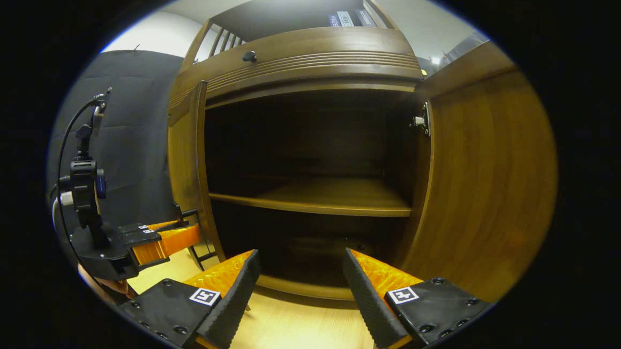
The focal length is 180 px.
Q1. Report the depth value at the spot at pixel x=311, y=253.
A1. Around 543 millimeters.

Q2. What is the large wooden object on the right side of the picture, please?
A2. An open cabinet door

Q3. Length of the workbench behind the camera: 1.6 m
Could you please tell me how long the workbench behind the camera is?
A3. 1.6 m

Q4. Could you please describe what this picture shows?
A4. A fisheye view from a robot gripper facing an open wooden cabinet with a shelf inside, with another robot arm visible on the left.

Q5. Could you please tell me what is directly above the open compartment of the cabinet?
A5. A drawer with a dark knob

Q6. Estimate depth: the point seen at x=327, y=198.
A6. Around 327 millimeters.

